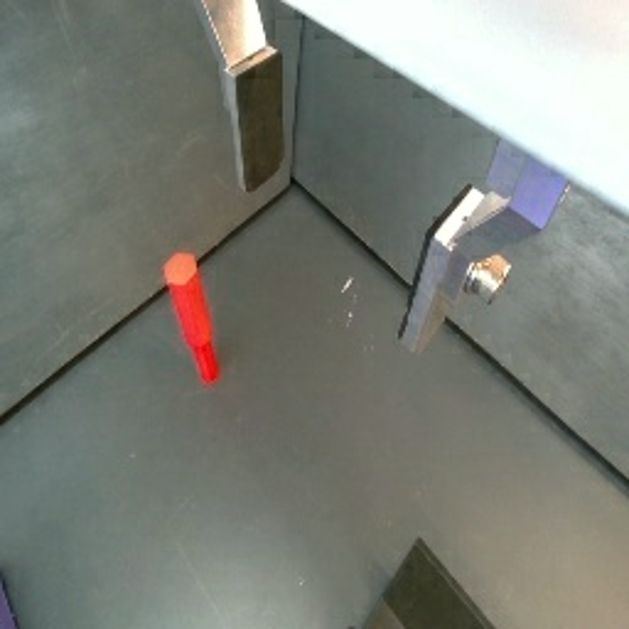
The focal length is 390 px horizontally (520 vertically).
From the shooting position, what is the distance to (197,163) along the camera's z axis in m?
0.377

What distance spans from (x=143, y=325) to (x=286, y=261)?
5.60 inches

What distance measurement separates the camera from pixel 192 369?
1.083ft

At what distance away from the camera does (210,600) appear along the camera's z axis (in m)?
0.250

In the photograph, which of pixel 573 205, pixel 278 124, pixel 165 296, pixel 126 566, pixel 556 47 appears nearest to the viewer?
pixel 556 47

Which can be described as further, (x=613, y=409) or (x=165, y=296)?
(x=165, y=296)

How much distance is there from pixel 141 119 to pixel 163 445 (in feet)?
0.719

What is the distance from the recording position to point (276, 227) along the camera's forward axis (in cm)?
41.2

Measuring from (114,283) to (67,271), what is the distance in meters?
0.036

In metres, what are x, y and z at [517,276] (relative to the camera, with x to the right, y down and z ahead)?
(0.174, -0.025, 0.316)

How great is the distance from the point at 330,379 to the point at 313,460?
5.6 centimetres

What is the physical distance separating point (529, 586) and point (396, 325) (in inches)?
6.91

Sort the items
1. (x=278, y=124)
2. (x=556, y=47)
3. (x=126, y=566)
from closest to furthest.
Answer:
(x=556, y=47), (x=278, y=124), (x=126, y=566)

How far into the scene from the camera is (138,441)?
300 millimetres

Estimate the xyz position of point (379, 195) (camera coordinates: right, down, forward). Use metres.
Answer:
(0.072, -0.091, 0.381)

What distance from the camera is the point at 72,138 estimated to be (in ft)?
1.049

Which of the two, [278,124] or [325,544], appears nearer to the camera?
[278,124]

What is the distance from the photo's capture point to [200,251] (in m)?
0.381

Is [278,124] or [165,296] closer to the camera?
[278,124]

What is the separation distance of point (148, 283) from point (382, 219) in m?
0.228

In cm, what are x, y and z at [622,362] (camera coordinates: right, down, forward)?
(23.0, 2.5, 27.8)

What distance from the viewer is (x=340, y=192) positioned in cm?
40.7

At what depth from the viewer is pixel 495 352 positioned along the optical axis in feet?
1.073
